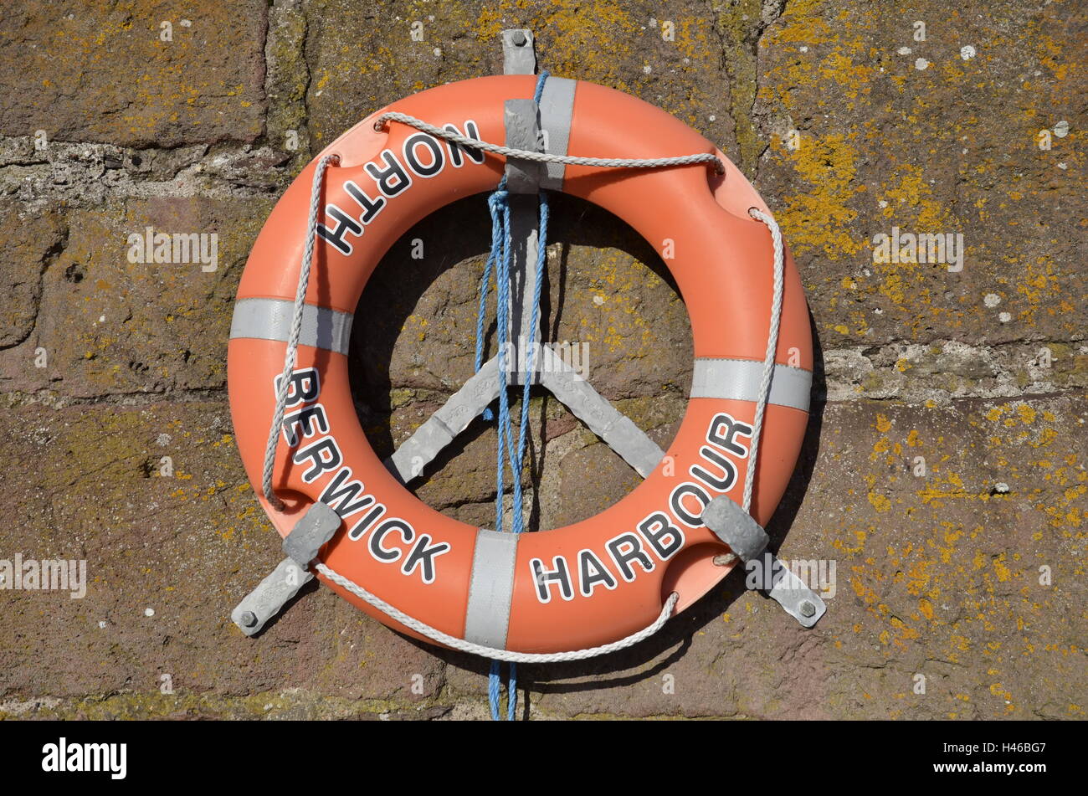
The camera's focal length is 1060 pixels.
- Tell me how wide the orange life ring seen at (580, 553) is.
- 0.73 m
- How far back from the lens is the orange life ring seen at (580, 553)?
- Roughly 1.33 m.
